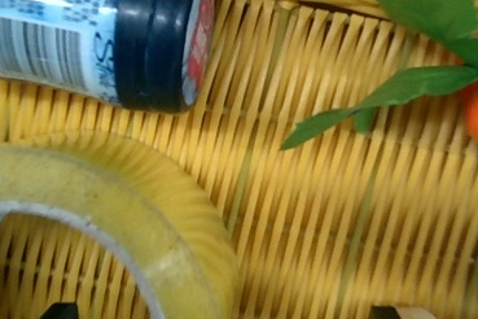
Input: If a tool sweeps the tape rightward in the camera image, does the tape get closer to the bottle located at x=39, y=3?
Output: no
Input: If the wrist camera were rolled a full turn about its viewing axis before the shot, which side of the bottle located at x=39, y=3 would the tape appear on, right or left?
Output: right
